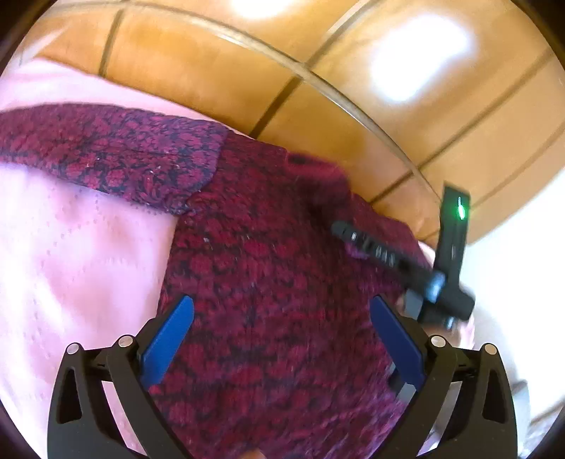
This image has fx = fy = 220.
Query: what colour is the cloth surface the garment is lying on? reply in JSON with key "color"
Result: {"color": "pink"}
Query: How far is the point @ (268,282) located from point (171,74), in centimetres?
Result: 44.3 cm
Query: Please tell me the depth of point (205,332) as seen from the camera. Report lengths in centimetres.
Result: 14.1 cm
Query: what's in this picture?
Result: A patterned dark red long-sleeved garment is spread out on a pink surface in front of a shiny tan tufted panel, with black gripper parts in view.
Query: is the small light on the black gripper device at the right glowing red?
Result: No, that light is green.
